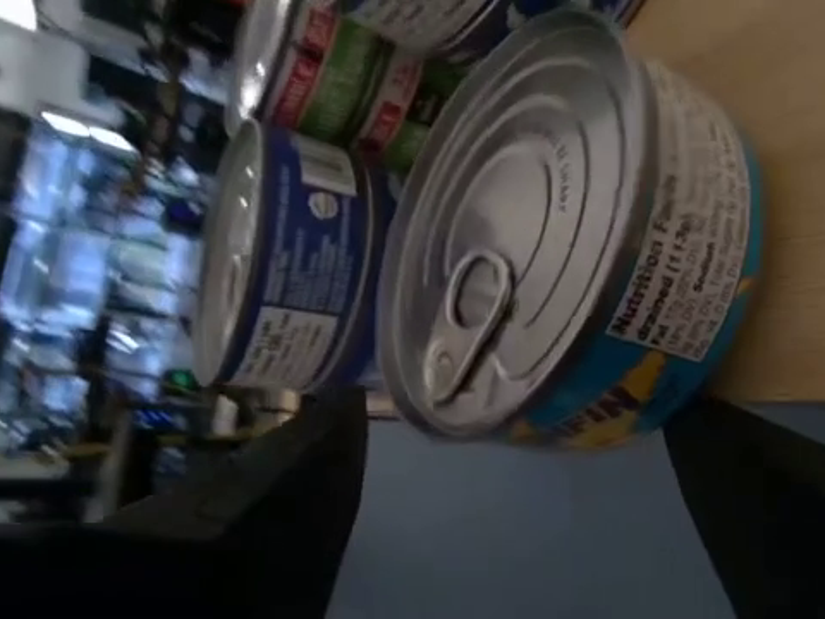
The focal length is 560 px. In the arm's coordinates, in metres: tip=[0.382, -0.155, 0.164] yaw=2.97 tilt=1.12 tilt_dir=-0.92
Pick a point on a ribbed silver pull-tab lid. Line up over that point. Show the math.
Ribbed silver pull-tab lid: pixel (573, 241)
Spot straight below the gripper: (519, 408)
Gap right in the image ≈ 0.029 m
Gap up in the image ≈ 0.022 m
Image right, in the arm's axes = (cos(yaw), sin(yaw)) = (cos(2.97), sin(2.97)) = (-0.985, 0.171)
Image up, in the arm's axes = (-sin(yaw), cos(yaw)) = (-0.171, -0.985)
Move = gap right * image right + gap up * image up = 0.029 * (-0.985, 0.171) + 0.022 * (-0.171, -0.985) = (-0.032, -0.017) m
New position = tip + move = (0.382, -0.155) + (-0.032, -0.017) = (0.350, -0.172) m
Distance to move = sqrt((-0.032)^2 + (-0.017)^2) = 0.036 m
Already lined up (within 0.02 m)? 0.036 >= 0.02, so no
